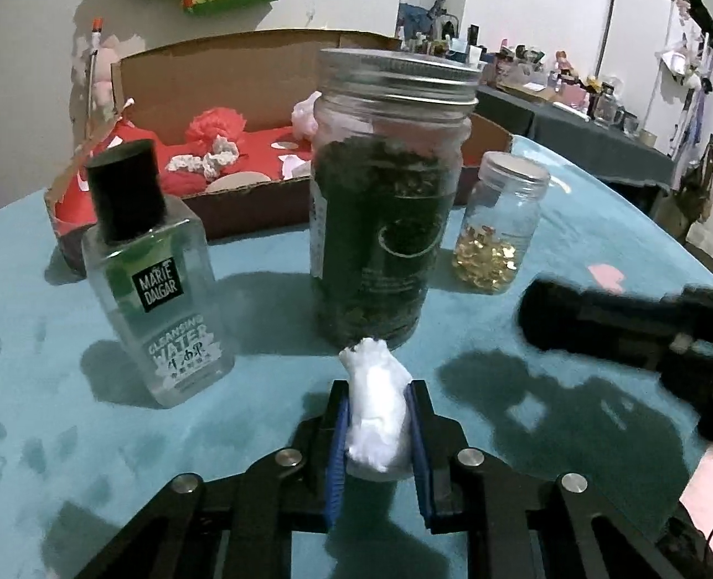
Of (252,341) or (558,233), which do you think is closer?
(252,341)

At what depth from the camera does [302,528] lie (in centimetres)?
6.4

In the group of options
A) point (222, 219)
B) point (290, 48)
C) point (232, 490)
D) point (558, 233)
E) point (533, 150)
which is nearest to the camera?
point (232, 490)

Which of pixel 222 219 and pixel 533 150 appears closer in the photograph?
pixel 222 219

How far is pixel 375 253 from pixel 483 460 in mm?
78

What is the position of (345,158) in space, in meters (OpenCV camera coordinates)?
(-0.004, -0.042, 0.105)

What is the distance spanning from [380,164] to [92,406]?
0.163 m

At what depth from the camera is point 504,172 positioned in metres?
0.157

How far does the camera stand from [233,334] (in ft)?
0.531

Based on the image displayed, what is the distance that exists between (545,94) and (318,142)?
1.253 metres

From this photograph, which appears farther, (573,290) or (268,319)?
(268,319)

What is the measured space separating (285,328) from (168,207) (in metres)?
0.086

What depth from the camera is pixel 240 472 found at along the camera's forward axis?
0.364 ft

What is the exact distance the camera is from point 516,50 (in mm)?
1103

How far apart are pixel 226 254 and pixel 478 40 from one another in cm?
150.5

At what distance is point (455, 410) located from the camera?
0.455 ft

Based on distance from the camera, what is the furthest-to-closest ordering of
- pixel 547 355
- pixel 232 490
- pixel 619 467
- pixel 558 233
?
1. pixel 558 233
2. pixel 547 355
3. pixel 619 467
4. pixel 232 490

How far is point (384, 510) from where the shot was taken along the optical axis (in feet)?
0.343

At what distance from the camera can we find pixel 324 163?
111 mm

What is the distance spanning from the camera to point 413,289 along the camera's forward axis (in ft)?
0.456

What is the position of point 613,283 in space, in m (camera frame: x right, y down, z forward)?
(0.207, -0.007, 0.221)

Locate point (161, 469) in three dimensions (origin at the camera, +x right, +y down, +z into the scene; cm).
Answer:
(-7.9, 7.0, 10.6)

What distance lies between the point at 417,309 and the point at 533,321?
54 mm
